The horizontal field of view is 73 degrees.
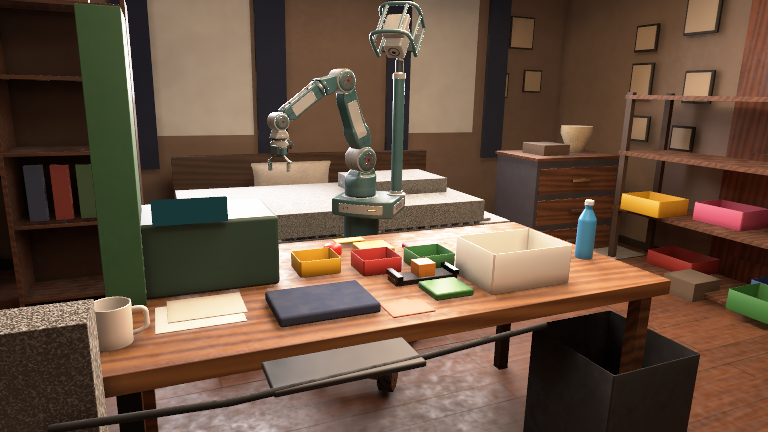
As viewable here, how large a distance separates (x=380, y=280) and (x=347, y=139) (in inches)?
35.34

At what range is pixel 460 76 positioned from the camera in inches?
194.19

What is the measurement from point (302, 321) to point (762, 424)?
6.729 ft

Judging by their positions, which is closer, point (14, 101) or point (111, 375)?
point (111, 375)

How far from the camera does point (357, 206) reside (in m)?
2.344

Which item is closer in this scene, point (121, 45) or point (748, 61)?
point (121, 45)

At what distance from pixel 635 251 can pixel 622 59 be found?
1719 millimetres

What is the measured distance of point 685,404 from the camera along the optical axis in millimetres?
1735

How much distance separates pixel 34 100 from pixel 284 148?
2061 millimetres

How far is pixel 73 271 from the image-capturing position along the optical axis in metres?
3.461

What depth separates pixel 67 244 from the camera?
3.412m

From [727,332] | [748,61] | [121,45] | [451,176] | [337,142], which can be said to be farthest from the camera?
[451,176]

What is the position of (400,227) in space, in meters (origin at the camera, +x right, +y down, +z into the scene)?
(0.101, 0.071, 3.214)

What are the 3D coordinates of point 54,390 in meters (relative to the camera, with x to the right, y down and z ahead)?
(-0.587, 0.311, 0.932)

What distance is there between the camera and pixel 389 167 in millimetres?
4527

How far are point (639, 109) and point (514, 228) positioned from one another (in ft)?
9.532

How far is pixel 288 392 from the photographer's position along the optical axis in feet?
3.393

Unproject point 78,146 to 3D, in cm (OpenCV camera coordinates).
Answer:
(-191.4, -43.5, 328.1)

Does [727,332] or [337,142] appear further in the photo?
[337,142]

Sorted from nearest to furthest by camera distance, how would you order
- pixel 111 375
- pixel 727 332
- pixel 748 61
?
pixel 111 375 < pixel 727 332 < pixel 748 61

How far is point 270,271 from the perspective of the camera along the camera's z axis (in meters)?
1.609

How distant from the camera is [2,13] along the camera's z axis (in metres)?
3.020

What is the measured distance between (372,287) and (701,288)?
9.299 ft
